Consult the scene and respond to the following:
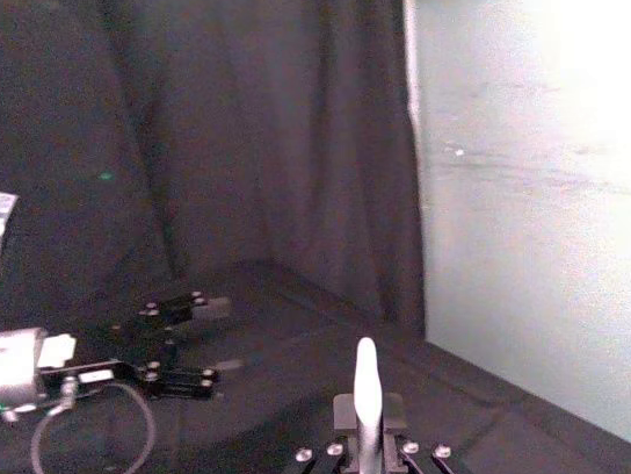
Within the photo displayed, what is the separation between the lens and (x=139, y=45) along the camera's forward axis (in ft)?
2.293

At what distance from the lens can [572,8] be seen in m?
0.577

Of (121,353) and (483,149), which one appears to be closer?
(121,353)

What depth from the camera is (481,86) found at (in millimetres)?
722

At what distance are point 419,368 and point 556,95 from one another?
430mm

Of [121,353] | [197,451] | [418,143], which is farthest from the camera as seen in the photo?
[418,143]

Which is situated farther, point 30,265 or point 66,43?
point 30,265

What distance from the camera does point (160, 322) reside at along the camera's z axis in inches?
16.19

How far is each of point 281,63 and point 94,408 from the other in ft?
1.906

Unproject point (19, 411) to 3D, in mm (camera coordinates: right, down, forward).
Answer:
(-237, 140, 373)

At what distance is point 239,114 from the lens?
79.0 centimetres

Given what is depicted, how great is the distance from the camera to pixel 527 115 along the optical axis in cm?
67.2

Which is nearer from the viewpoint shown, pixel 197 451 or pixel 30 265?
pixel 197 451

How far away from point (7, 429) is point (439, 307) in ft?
2.484

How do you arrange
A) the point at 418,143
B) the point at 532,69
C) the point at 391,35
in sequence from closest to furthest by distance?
the point at 532,69, the point at 391,35, the point at 418,143

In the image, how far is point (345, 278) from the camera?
932 millimetres

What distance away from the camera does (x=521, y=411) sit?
1.415 feet

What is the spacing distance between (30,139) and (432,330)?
0.826 metres

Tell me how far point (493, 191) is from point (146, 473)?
2.107ft

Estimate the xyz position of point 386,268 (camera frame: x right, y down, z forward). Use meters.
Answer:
(0.150, 0.067, 0.954)

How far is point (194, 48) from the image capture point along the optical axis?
73.0cm

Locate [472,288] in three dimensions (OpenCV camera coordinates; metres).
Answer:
(0.303, 0.100, 0.867)

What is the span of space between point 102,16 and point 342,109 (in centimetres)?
39.8
